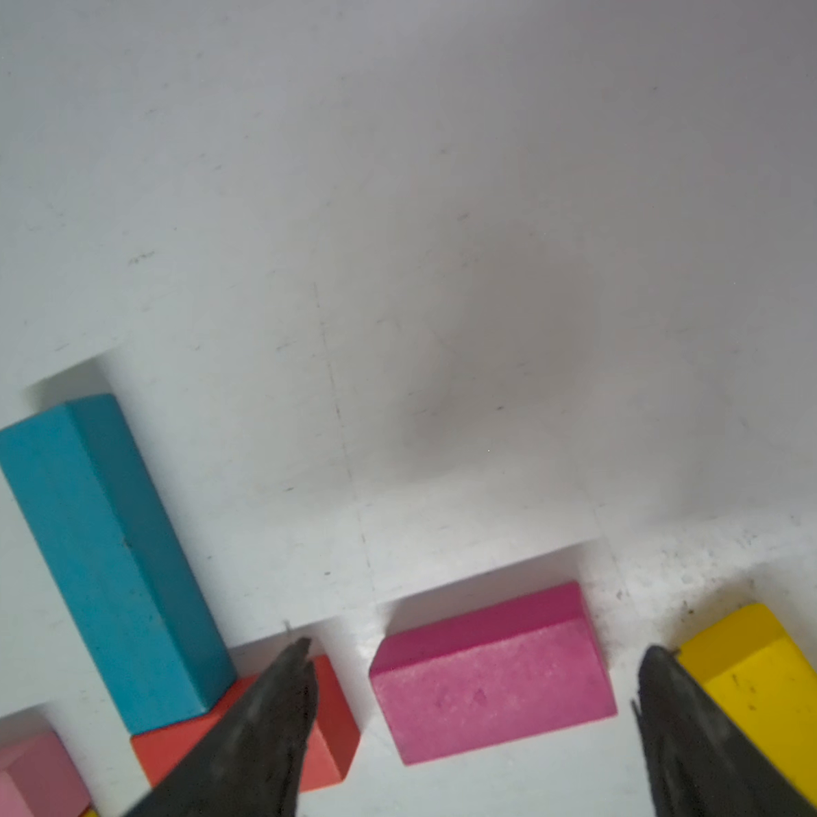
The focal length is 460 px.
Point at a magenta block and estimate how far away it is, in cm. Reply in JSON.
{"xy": [492, 677], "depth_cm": 11.7}
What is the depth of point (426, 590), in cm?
13.0
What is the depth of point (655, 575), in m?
0.123
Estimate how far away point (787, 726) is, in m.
0.110
